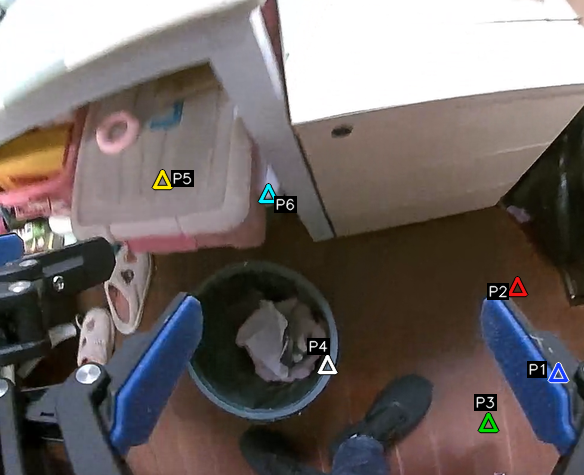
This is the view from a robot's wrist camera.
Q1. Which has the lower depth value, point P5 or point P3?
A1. point P5

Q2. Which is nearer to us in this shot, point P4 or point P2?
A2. point P4

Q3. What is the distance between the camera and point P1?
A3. 66 mm

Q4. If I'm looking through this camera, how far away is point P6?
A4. 627 mm

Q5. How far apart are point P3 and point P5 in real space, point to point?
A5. 864 mm

